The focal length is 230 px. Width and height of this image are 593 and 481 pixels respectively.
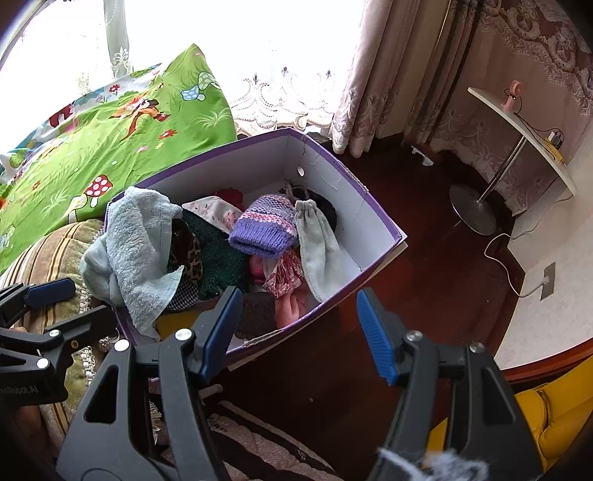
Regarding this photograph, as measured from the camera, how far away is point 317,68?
894 mm

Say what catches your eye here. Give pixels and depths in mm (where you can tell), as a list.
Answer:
- metal stand [519,141]
- box [374,215]: 271 mm

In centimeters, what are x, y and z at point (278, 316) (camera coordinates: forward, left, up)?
(24.9, 2.4, -9.9)

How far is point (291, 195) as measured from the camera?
1.086 ft

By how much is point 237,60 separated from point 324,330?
1.066 m

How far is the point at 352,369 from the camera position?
26.62 inches

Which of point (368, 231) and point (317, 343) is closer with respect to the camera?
point (368, 231)

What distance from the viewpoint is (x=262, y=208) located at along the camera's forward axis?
28.7 cm

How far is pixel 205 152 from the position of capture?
0.286m

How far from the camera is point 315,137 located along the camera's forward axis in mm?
1203

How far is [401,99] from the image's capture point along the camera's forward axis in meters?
1.089

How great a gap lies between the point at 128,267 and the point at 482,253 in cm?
147.9

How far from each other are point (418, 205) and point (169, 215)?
124.7 cm

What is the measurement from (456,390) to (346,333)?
0.773 meters

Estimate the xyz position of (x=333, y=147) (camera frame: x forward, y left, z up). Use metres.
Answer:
(1.163, -0.181, 0.443)

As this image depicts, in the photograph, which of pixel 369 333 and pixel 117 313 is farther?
pixel 117 313

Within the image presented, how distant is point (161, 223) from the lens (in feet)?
0.706

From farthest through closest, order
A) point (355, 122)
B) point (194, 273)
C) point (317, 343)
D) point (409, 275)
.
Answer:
1. point (355, 122)
2. point (409, 275)
3. point (317, 343)
4. point (194, 273)
